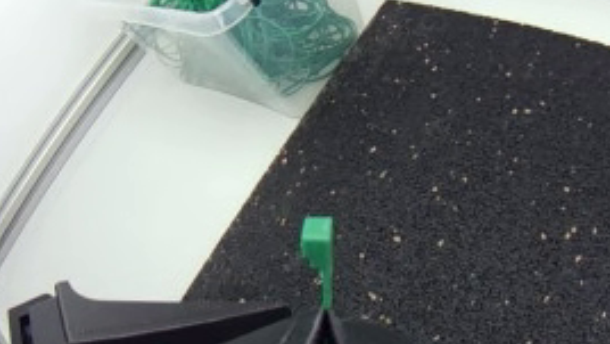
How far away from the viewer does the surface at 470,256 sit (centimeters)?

37.6 cm.

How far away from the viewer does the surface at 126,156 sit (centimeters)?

63.5 cm.

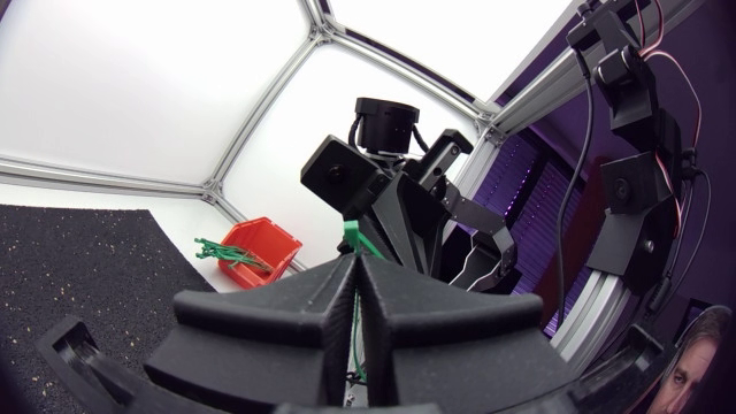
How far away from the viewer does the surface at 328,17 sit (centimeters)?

79.2 cm.

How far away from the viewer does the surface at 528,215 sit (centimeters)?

226.7 cm.

